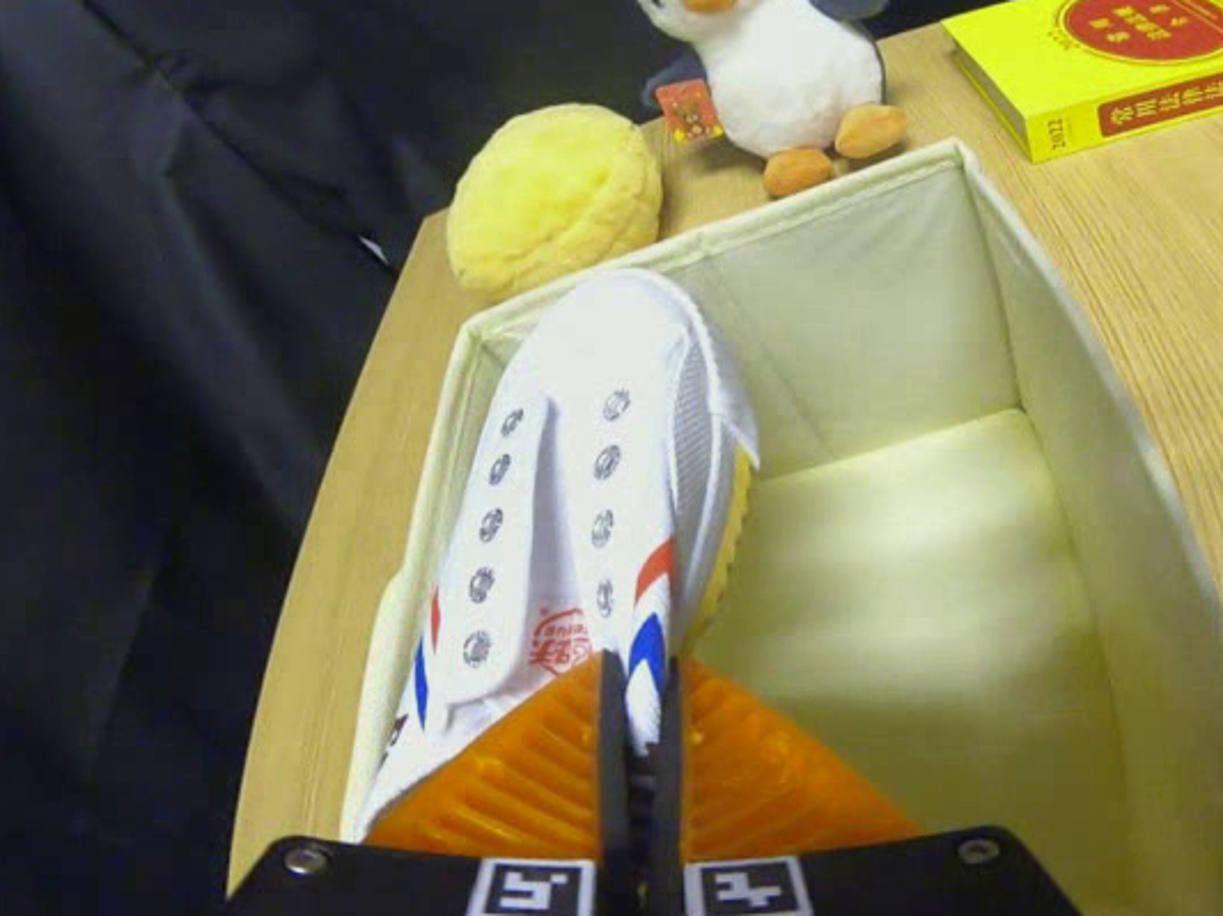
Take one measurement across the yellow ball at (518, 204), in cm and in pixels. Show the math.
Actual size: about 15.6 cm
Endpoints: (445, 232), (652, 155)
Size in pixels = sqrt((652 - 445)^2 + (232 - 155)^2) = 221 px
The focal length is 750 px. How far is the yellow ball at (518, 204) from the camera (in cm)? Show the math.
Depth = focal length * actual size / size in pixels = 750 * 15.6 / 221 = 52.9 cm
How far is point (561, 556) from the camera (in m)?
0.157
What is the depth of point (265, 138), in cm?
85.3
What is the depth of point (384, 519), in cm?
49.4
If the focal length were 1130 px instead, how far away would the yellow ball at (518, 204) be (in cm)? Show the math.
Depth = focal length * actual size / size in pixels = 1130 * 15.6 / 221 = 79.8 cm
